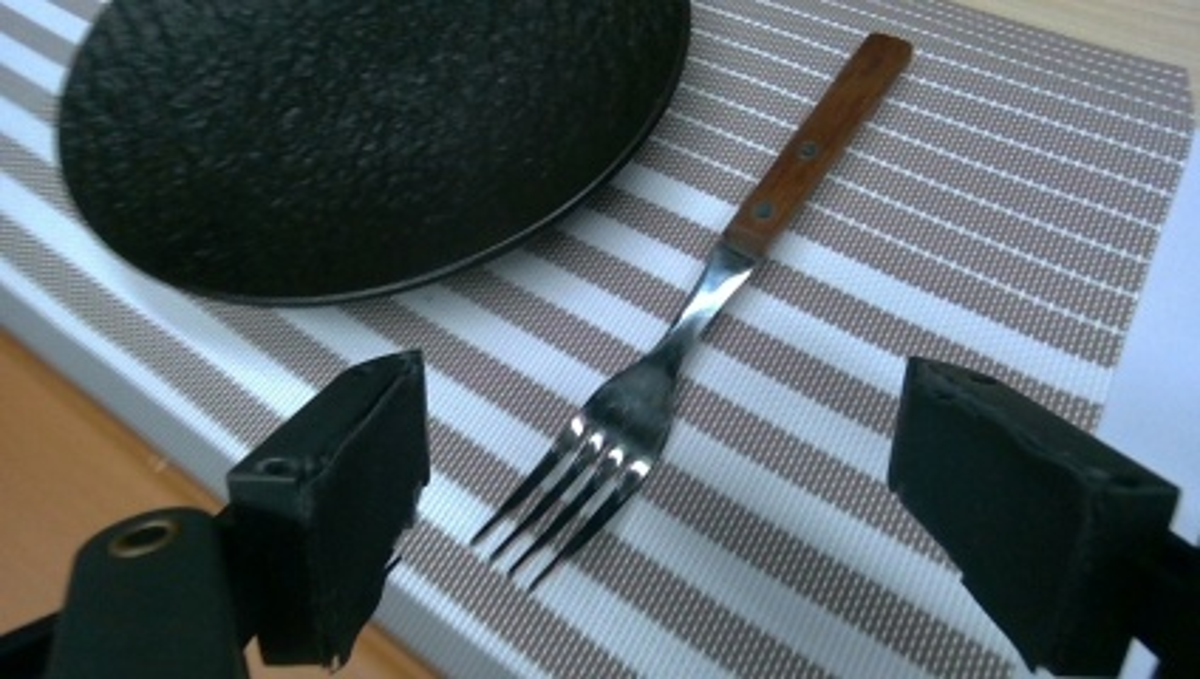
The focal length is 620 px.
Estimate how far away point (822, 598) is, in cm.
14.3
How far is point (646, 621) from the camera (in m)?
0.14
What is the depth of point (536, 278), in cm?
18.7
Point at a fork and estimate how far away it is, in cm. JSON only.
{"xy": [607, 448], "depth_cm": 16.2}
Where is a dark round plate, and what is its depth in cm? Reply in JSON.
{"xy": [318, 148], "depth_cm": 20.7}
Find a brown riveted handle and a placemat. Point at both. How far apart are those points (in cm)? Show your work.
Brown riveted handle: at (847, 106), depth ~ 19.3 cm
Placemat: at (963, 250), depth ~ 17.9 cm
Gap in the image plane ~ 5.5 cm
Depth gap = 19.3 - 17.9 = 1.4 cm
Distance = sqrt(gap in the image plane**2 + depth gap**2) = sqrt(5.5**2 + 1.4**2) = 5.7 cm
